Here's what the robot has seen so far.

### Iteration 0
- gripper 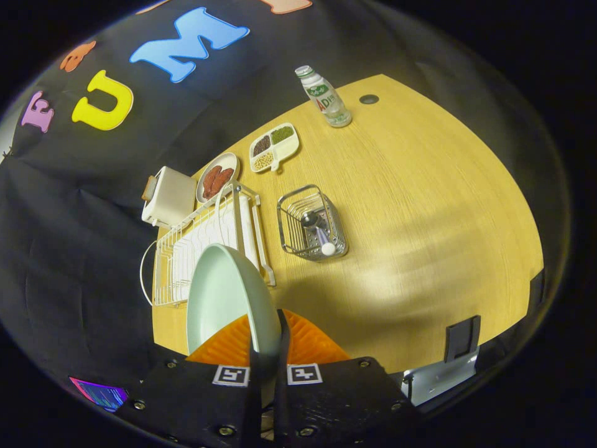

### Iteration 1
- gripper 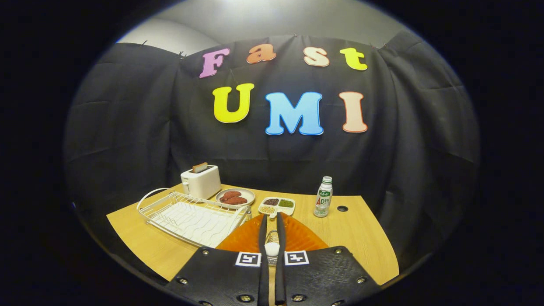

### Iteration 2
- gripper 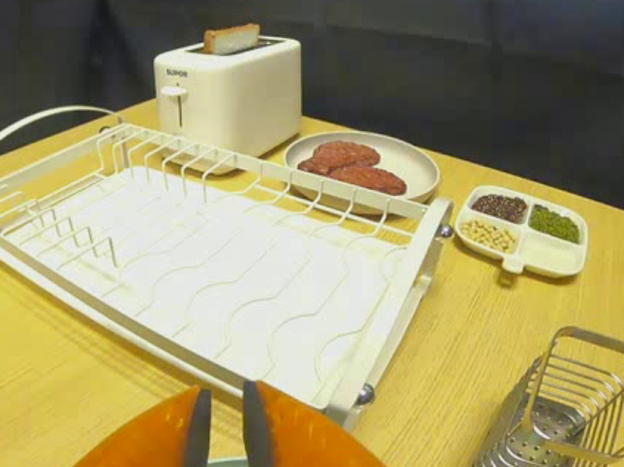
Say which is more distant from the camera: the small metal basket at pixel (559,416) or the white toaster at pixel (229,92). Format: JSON {"result": "white toaster"}
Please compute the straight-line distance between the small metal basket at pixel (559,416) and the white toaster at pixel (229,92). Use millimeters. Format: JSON {"result_mm": 486}
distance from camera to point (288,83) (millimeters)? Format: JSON {"result_mm": 624}
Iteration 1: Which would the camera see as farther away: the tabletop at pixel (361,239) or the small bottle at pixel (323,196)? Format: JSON {"result": "small bottle"}
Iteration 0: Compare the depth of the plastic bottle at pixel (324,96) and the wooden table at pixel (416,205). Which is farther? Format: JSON {"result": "plastic bottle"}
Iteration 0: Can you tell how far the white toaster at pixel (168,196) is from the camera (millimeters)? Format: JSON {"result_mm": 546}
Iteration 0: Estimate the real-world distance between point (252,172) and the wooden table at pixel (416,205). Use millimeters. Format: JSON {"result_mm": 418}
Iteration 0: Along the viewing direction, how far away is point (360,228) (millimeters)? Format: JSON {"result_mm": 325}
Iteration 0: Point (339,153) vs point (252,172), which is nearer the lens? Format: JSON {"result": "point (339,153)"}
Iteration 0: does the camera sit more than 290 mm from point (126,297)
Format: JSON {"result": true}
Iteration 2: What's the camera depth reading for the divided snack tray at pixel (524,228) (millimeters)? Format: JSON {"result_mm": 501}
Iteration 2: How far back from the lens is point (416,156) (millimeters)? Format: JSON {"result_mm": 644}
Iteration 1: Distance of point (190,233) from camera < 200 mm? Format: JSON {"result": false}
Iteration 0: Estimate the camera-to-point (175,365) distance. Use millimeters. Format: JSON {"result_mm": 53}
